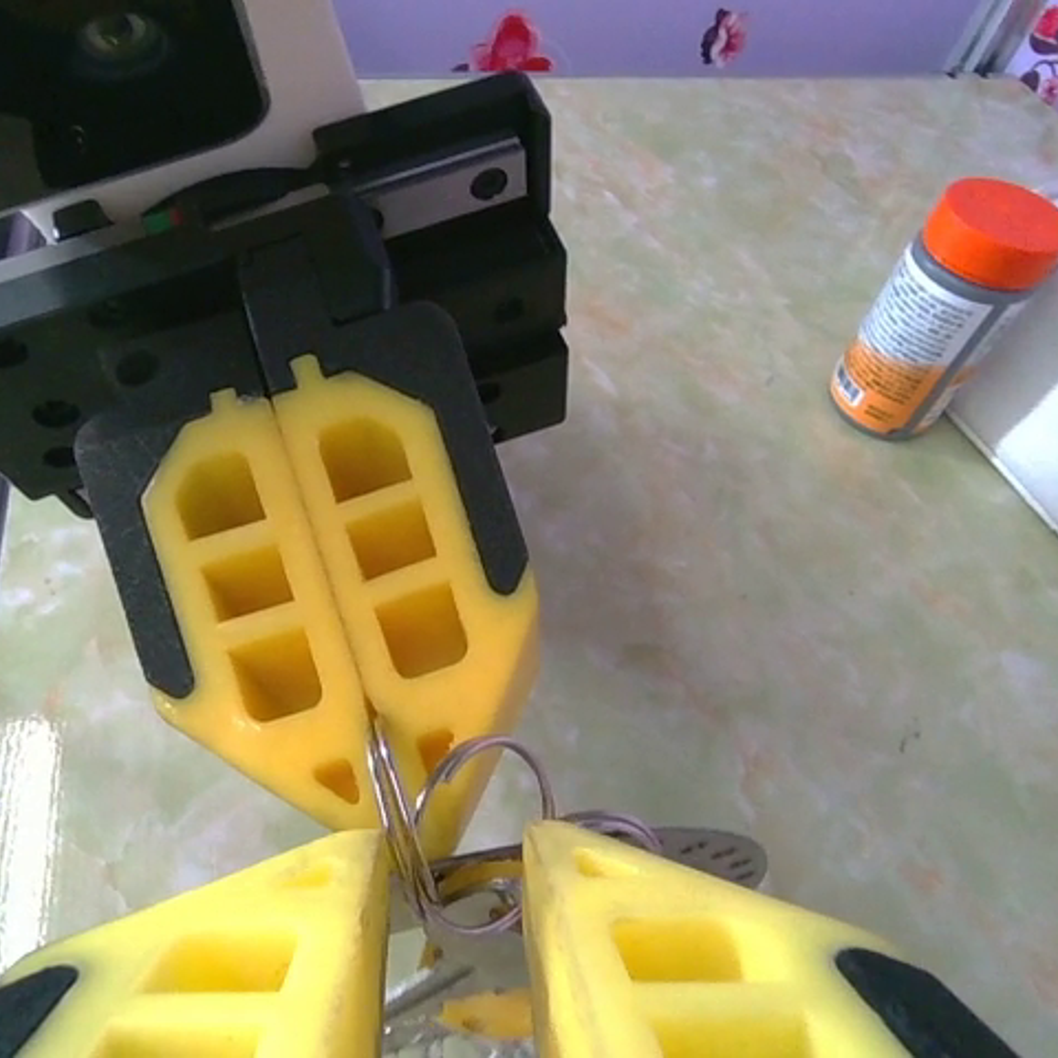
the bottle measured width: 2.0 inches.
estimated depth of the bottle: 13.0 inches.
